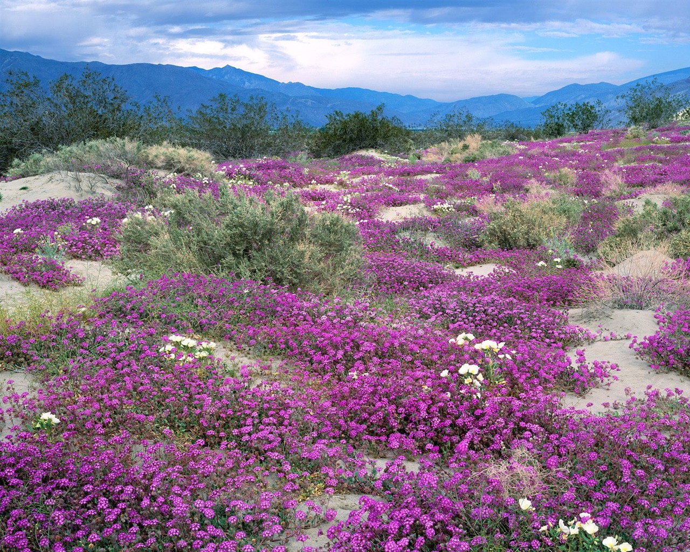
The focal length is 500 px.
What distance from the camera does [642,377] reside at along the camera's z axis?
209 inches

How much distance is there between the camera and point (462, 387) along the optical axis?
14.6 ft

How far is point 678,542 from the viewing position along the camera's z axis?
9.20ft

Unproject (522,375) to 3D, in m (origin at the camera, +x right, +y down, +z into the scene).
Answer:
(1.70, 0.96, 4.83)

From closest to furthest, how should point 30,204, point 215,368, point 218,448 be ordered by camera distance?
point 218,448, point 215,368, point 30,204

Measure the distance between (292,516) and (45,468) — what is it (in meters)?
1.69

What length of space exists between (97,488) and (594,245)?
34.0 feet

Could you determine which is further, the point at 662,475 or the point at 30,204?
the point at 30,204

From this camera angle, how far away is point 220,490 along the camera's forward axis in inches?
132

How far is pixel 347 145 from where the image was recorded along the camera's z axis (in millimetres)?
34406

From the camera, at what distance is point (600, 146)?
2884 cm

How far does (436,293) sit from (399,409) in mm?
3615

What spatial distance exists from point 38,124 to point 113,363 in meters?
23.4

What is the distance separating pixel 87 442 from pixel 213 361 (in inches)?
58.5

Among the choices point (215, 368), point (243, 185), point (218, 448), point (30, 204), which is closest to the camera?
point (218, 448)

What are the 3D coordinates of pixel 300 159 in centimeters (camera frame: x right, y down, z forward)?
(-254, -665, 2883)

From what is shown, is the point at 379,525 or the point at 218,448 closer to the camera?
the point at 379,525

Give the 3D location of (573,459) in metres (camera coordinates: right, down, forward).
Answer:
(1.62, 1.29, 3.56)

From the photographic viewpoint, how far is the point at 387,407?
4.29m

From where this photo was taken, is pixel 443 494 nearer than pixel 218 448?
Yes

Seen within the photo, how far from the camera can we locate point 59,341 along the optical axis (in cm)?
549

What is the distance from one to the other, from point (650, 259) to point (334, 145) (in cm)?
2850

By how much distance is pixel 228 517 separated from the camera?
305 cm
